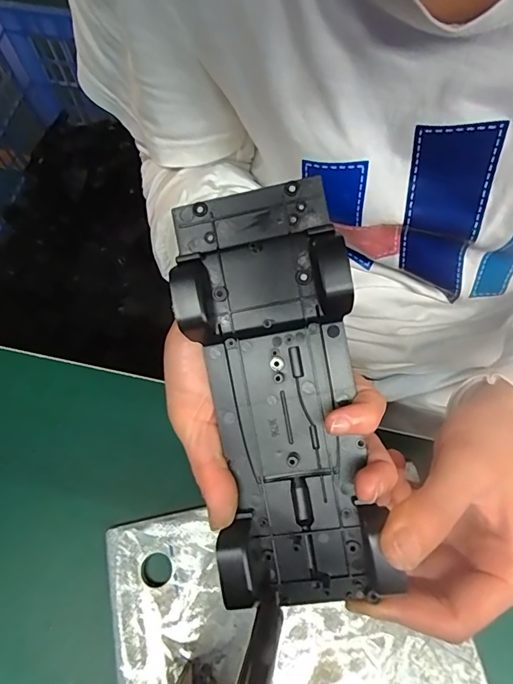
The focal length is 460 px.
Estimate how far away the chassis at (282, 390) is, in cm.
21.0
